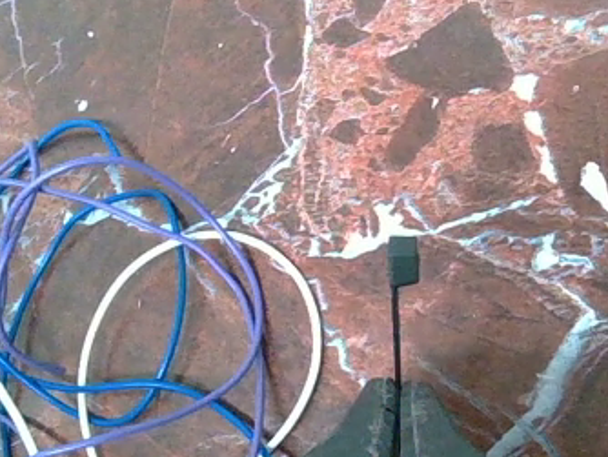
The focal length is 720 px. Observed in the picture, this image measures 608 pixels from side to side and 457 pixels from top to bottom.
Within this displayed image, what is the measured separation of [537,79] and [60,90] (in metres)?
0.155

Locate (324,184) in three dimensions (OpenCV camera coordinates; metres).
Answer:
(0.006, -0.011, 0.180)

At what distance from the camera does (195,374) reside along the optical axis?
0.606ft

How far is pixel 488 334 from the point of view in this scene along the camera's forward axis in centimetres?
14.7

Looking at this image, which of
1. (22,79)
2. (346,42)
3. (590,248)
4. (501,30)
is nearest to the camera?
(590,248)

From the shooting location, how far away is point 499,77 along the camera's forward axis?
16.3cm

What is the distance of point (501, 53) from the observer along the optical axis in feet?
0.541

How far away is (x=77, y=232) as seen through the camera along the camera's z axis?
22.2cm

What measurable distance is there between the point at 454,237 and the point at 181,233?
0.252 ft

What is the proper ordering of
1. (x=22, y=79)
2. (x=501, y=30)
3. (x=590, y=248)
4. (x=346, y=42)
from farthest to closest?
(x=22, y=79), (x=346, y=42), (x=501, y=30), (x=590, y=248)

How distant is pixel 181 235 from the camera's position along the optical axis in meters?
0.198

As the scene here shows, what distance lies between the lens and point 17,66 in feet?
0.854

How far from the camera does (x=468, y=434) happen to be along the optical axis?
5.62 inches

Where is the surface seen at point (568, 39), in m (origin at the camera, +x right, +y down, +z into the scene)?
(0.059, -0.042, 0.157)

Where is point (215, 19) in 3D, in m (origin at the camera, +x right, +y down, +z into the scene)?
(-0.024, -0.059, 0.217)

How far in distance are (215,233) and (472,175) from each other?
70mm

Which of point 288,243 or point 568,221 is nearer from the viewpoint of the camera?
point 568,221

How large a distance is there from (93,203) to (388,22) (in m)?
0.097

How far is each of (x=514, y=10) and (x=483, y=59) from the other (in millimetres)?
13

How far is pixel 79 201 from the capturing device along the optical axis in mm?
219

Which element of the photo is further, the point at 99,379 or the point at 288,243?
the point at 99,379

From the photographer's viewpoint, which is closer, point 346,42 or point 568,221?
point 568,221

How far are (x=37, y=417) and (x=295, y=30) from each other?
0.130 meters
